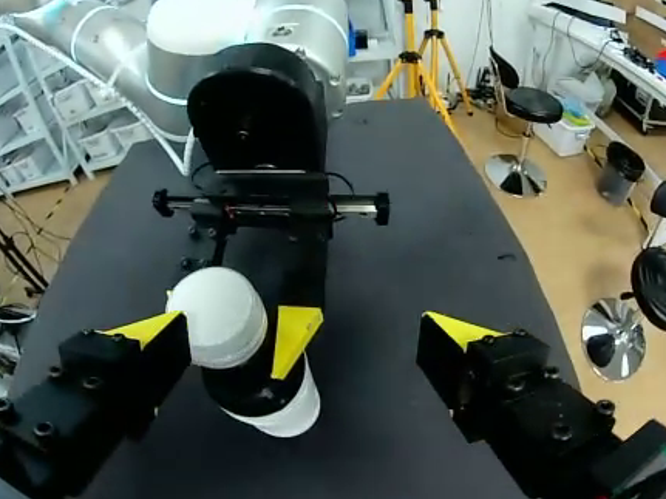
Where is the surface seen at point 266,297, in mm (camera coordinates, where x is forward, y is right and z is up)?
(350, -72, -53)

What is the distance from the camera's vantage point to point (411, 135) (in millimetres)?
530

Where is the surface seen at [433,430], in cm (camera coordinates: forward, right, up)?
(24.2, 8.8, -15.8)

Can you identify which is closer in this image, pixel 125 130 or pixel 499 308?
pixel 499 308

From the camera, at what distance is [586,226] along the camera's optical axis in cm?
129.3

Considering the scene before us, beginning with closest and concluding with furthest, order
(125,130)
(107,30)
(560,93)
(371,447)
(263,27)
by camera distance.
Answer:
(263,27) → (371,447) → (107,30) → (125,130) → (560,93)

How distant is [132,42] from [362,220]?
0.375 metres

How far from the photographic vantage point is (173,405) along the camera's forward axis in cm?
27.1

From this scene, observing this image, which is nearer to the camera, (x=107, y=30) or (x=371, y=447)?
(x=371, y=447)

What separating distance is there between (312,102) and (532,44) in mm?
2673

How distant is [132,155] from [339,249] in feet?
1.779

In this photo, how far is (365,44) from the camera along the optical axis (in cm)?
149.5

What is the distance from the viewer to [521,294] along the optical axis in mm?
312

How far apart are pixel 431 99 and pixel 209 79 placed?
188.8cm

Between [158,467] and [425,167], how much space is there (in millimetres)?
510

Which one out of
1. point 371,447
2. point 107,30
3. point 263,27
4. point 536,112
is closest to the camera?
point 263,27

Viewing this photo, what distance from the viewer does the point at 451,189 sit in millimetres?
431

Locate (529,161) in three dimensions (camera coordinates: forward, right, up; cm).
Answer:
(159.8, 115.4, 46.6)

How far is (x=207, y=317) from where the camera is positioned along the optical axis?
0.380 feet

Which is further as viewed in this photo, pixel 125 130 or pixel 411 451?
pixel 125 130

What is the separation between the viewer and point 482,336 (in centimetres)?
8.8

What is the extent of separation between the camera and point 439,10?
168.0cm

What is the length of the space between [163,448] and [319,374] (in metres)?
0.173
